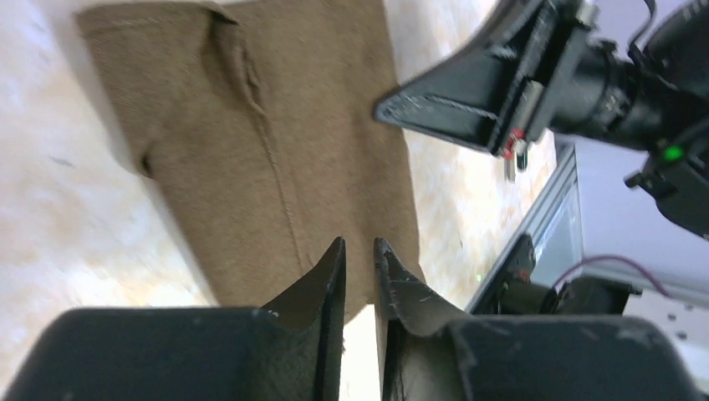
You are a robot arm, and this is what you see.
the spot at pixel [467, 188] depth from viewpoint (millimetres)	411
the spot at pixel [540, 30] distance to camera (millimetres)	210
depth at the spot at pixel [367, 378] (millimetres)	337
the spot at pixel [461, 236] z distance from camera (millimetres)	418
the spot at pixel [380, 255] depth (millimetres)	126
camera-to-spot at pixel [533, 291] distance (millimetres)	455
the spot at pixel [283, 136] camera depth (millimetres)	225
